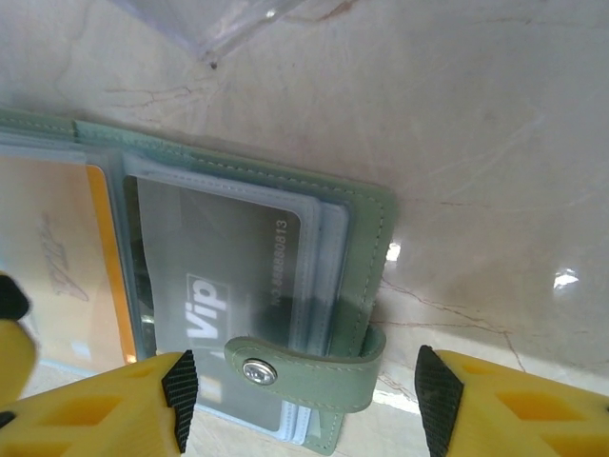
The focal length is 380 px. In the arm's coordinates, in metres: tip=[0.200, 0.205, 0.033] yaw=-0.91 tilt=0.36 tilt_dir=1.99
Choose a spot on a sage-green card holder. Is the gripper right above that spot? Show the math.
Sage-green card holder: pixel (305, 354)
Where the gripper would land: (313, 355)
Error right in the picture ≈ -0.003 m
Error up in the picture ≈ -0.002 m
Picture right, in the arm's axes = (cos(yaw), sin(yaw)) = (cos(-0.91), sin(-0.91)) = (0.614, -0.790)
Picture up, in the arm's axes = (-sin(yaw), cos(yaw)) = (0.790, 0.614)
Move = error right * picture right + error up * picture up = -0.003 * (0.614, -0.790) + (-0.002) * (0.790, 0.614) = (-0.003, 0.001) m
Goal = tip + move = (0.200, 0.205) + (-0.003, 0.001) = (0.197, 0.206) m
Length of the move = sqrt((-0.003)^2 + 0.001^2) = 0.003 m
Lined up (within 0.02 m)? 0.003 < 0.02, so yes
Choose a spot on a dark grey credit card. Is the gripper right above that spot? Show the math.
Dark grey credit card: pixel (221, 254)
Where the gripper would land: (313, 355)
Error right in the picture ≈ -0.031 m
Error up in the picture ≈ 0.020 m
Picture right, in the arm's axes = (cos(yaw), sin(yaw)) = (cos(-0.91), sin(-0.91)) = (0.614, -0.790)
Picture up, in the arm's axes = (-sin(yaw), cos(yaw)) = (0.790, 0.614)
Move = error right * picture right + error up * picture up = -0.031 * (0.614, -0.790) + 0.020 * (0.790, 0.614) = (-0.003, 0.037) m
Goal = tip + move = (0.200, 0.205) + (-0.003, 0.037) = (0.197, 0.242) m
Length of the move = sqrt((-0.003)^2 + 0.037^2) = 0.037 m
Lined up (within 0.02 m)? 0.037 >= 0.02, so no
